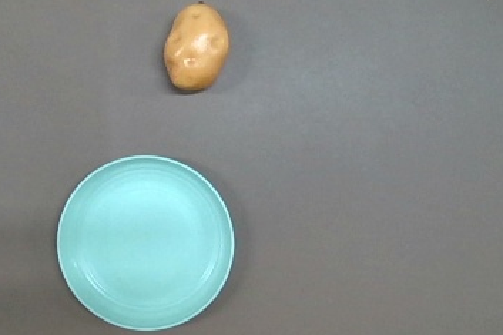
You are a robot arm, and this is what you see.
Prompt: would the plate be more than 10 centimetres across
Response: yes

Prompt: the depth at the plate? Spell it out.
Response: sixty-three centimetres

